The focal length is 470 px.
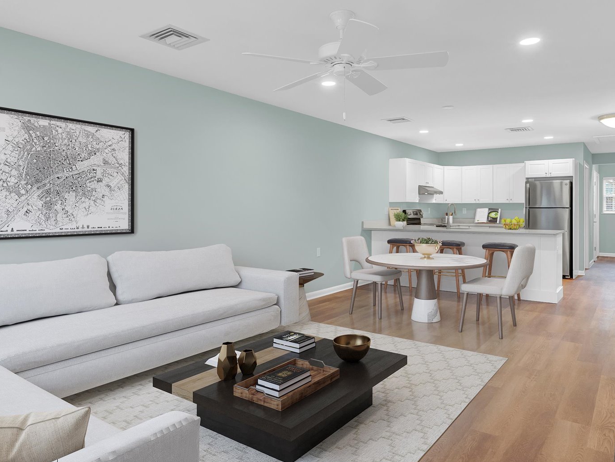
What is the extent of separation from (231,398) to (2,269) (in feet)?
6.19

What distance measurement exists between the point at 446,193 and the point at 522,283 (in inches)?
202

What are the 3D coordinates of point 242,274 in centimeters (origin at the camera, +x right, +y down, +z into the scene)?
(-61, 41, 449)

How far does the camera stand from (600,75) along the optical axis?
13.9 ft

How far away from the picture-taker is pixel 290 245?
5.84 meters

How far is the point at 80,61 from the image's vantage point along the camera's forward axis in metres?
3.71

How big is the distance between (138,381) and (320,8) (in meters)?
2.74

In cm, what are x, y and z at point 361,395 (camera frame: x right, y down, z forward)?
(27, 83, 242)

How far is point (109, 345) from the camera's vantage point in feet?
9.65

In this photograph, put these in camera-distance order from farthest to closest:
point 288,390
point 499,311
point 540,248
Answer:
1. point 540,248
2. point 499,311
3. point 288,390

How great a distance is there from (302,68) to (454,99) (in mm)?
2002

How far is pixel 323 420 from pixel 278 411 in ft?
0.68

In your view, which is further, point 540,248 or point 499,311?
point 540,248

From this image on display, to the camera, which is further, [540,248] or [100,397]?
[540,248]

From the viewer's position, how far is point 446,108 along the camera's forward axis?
566 centimetres

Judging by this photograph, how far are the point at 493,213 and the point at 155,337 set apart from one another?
736 centimetres

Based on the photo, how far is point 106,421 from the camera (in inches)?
107

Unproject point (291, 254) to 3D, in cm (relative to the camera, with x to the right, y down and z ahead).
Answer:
(-20, 29, 587)

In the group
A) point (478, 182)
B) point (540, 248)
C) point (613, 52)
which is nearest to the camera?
point (613, 52)

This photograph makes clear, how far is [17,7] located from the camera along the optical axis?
9.54 feet

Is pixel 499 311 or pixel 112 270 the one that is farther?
pixel 499 311

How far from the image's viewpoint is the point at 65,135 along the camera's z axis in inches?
142

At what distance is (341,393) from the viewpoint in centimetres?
234
